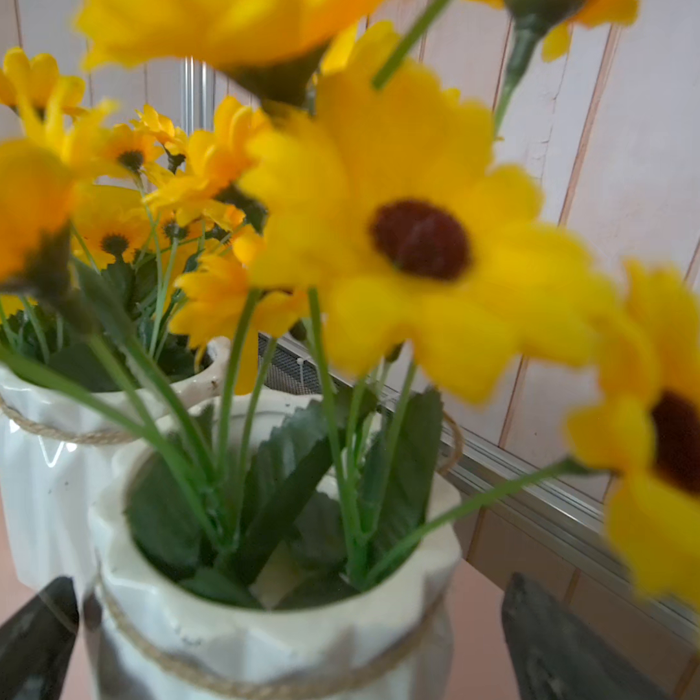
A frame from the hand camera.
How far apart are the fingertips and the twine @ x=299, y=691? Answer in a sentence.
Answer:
Distance from the claw tips to the twine @ x=299, y=691 is estimated at 0.026 meters.
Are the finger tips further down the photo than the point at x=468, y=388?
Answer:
Yes.
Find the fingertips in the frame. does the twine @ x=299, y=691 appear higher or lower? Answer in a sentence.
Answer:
In the frame, the twine @ x=299, y=691 appears lower than the fingertips.
